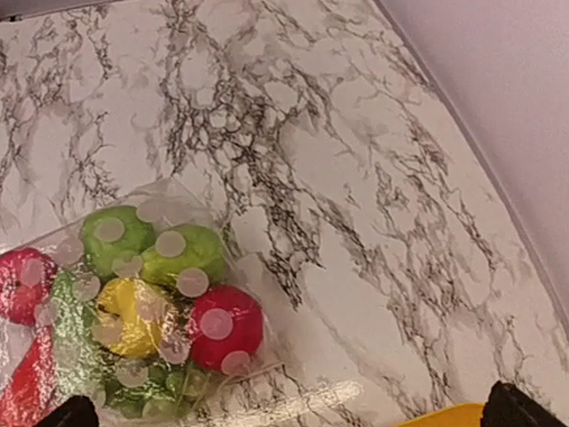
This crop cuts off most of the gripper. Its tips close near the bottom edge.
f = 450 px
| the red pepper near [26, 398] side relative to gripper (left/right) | left |
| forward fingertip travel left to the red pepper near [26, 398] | 5.6 inches |
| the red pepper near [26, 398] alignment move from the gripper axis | 8.5 inches left, 7.8 inches down |
